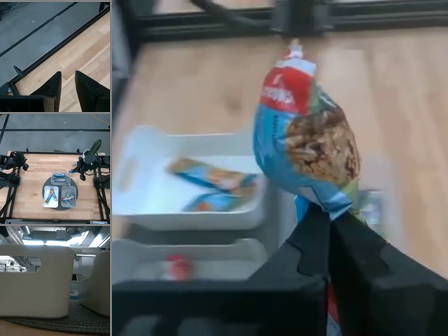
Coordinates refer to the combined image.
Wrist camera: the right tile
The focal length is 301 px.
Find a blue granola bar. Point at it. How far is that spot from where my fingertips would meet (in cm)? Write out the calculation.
Where the fingertips would meet: at (330, 217), depth ≈ 10.9 cm
Blue granola bar: at (306, 140), depth ≈ 8.9 cm
Forward = object depth - fingertip depth = 8.9 - 10.9 = -2.0 cm
Right of the fingertips ≈ -0.9 cm
Down from the fingertips ≈ -2.6 cm
Total distance = sqrt(forward^2 + right^2 + down^2) = sqrt((-2.0)^2 + (-0.9)^2 + (-2.6)^2) = 3.4 cm
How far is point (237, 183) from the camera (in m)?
0.430
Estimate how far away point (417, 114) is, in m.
0.527
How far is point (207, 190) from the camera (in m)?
0.455
